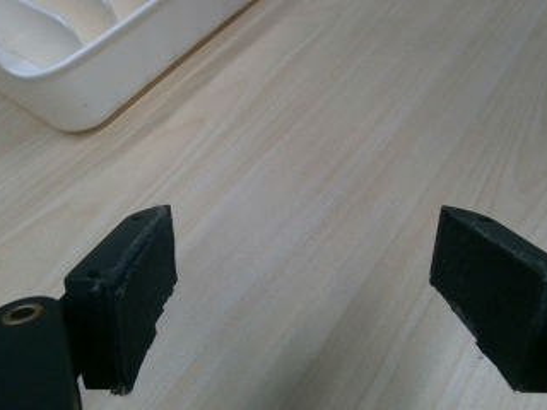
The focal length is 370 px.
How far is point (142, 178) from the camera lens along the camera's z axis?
0.672 feet

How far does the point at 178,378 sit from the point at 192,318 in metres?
0.024

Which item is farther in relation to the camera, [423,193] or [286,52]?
[286,52]

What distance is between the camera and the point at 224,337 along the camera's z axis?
0.156m

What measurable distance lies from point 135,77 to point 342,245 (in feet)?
0.519

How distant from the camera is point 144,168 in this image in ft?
0.685

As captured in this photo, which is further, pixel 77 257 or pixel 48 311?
pixel 77 257

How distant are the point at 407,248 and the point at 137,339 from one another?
0.433 ft

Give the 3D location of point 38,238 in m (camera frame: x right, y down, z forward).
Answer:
(-0.121, 0.017, 0.190)

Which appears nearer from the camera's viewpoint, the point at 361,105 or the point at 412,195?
the point at 412,195

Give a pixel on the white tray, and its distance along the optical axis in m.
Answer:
[70, 77], 0.188 m

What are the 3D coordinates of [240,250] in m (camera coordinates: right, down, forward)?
(-0.016, 0.022, 0.177)

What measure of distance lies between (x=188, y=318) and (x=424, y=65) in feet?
0.673

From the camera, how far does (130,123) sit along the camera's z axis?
22.8 cm

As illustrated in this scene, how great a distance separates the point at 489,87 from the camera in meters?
0.221

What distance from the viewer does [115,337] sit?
0.066 m

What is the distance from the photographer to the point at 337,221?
181 millimetres

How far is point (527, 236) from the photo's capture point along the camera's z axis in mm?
169
